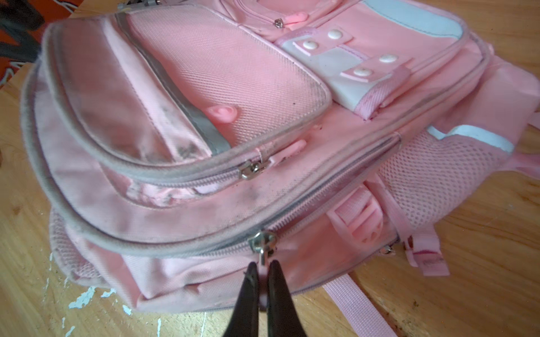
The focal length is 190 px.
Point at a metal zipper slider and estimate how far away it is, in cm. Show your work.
Location: (263, 242)
Endpoints: (254, 252), (276, 242)
Size in the image = √((276 − 254)² + (252 − 242)²) = 24 px
True size ≈ 1.1 cm
Depth = focal length × true size / size in the image = 190 × 1.1 / 24 = 8.7 cm
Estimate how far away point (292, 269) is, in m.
0.106
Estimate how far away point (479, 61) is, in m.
0.154
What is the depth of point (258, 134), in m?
0.111
